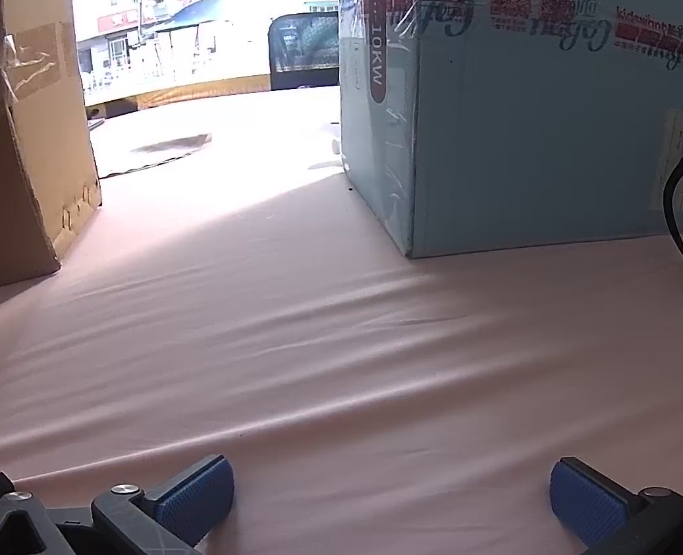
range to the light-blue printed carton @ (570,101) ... 9.8 in
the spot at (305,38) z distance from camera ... 58.8 in
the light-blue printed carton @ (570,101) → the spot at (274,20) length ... 55.8 in
